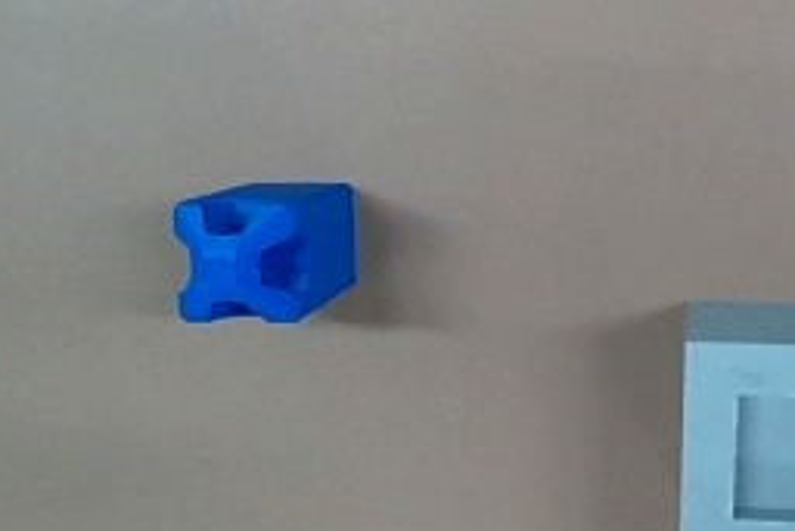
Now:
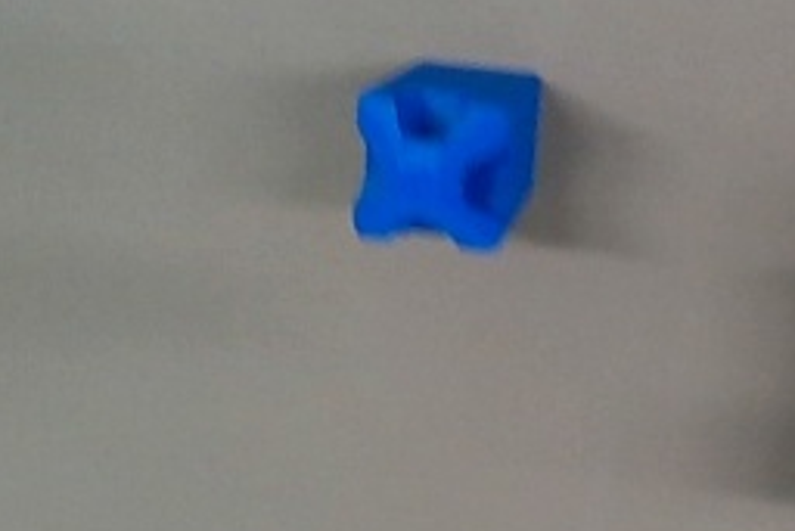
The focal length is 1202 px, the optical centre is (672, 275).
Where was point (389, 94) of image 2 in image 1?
[200, 202]
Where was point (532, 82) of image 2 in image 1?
[344, 189]
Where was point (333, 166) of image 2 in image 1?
[187, 279]
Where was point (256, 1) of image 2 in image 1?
[111, 149]
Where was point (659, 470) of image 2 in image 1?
[496, 517]
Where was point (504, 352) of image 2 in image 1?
[349, 426]
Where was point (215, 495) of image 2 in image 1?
out of view
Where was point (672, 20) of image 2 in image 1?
[454, 127]
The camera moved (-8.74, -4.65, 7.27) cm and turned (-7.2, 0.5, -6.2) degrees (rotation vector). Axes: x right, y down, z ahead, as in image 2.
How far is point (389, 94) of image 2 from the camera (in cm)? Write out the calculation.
In image 1: (200, 202)
Lens distortion: small
Without the rotation = (200, 202) rotated by (7.2, -0.5, 6.2) degrees = (198, -5)
Parallax in x = 198 − 389 = -191 px
Pixels from centre = 198 − 672 = -474 px
Depth = (focal length × move right − pixels from centre × move ahead) / parallax = (1202 × (-8.74) − (-474) × 7.27) / (-191) = (-10505.48 − (-3445.98)) / (-191) = -7059.5 / (-191) = 37.0 cm
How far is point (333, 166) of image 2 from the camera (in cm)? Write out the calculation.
In image 1: (187, 279)
Lens distortion: small
Without the rotation = (187, 279) rotated by (7.2, -0.5, 6.2) degrees = (180, 73)
Parallax in x = 180 − 333 = -153 px
Pixels from centre = 180 − 672 = -492 px
Depth = (focal length × move right − pixels from centre × move ahead) / parallax = (1202 × (-8.74) − (-492) × 7.27) / (-153) = (-10505.48 − (-3576.84)) / (-153) = -6928.64 / (-153) = 45.3 cm
